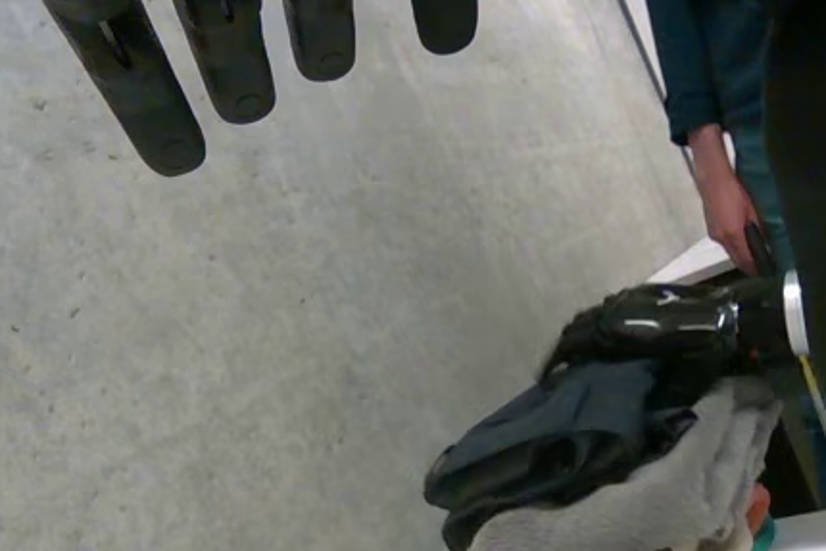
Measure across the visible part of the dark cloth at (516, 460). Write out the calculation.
Physical size ≈ 19.8 cm
Endpoints: (430, 502), (664, 391)
Apparent size = sqrt((664 - 430)^2 + (502 - 391)^2) = 259 px
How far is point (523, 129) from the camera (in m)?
1.612
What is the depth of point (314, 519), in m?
0.849
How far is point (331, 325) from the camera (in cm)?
96.8
